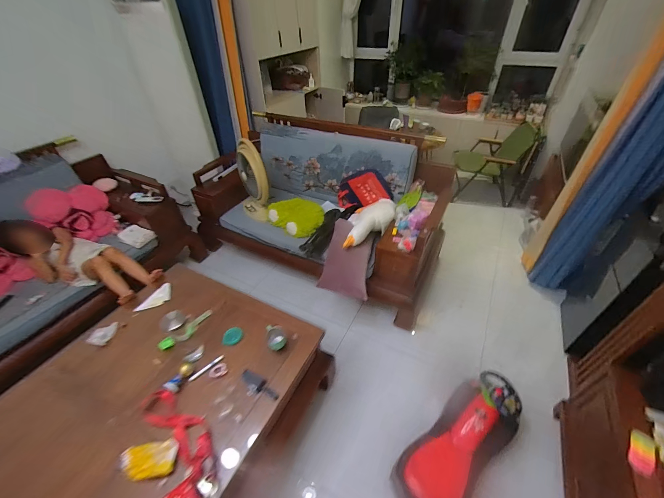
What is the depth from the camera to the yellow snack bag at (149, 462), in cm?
93.1
